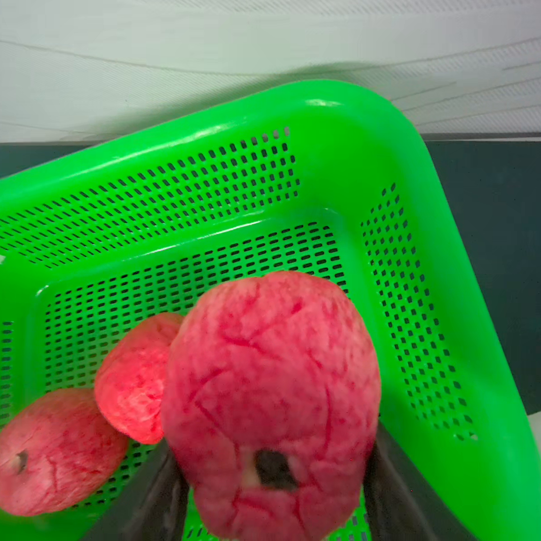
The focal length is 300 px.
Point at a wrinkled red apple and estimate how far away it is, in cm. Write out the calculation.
Position in the image: (58, 451)
Edge pixels: (20, 412), (82, 500)
Size in the image = √((82 - 20)² + (500 - 412)²) = 108 px
True size ≈ 6.6 cm
Distance = focal length × true size / size in the image = 300 × 6.6 / 108 = 18.3 cm
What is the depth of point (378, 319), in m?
0.22
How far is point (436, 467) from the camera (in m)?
0.17
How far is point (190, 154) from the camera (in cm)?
19.2
